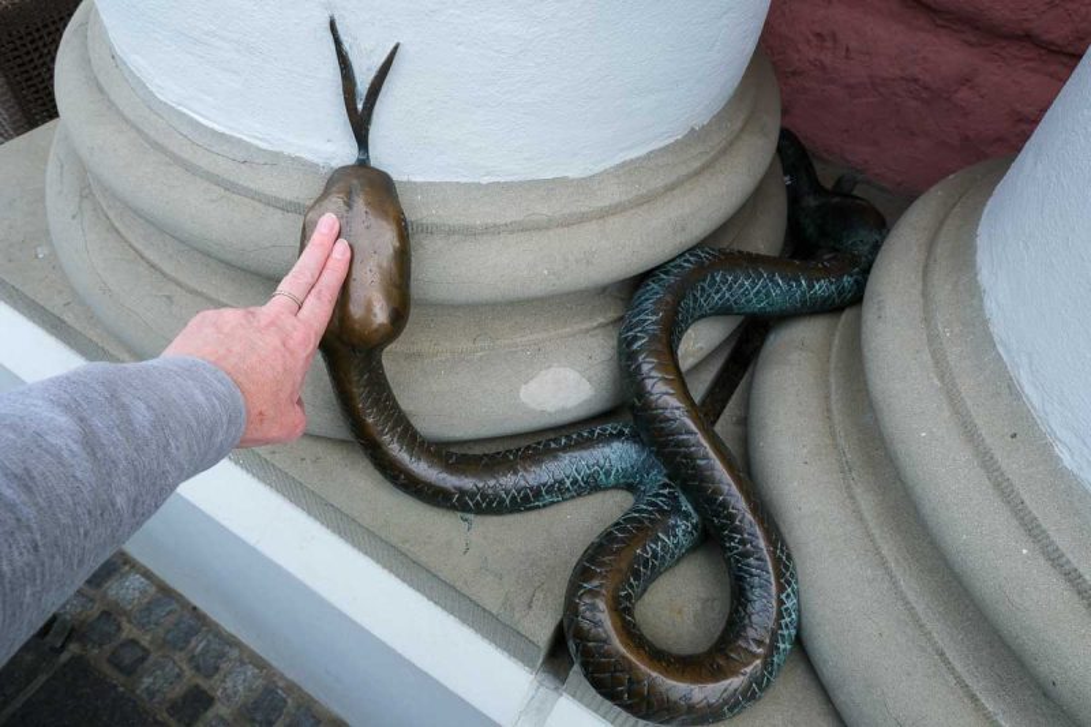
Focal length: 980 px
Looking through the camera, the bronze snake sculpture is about 85 centimetres away.
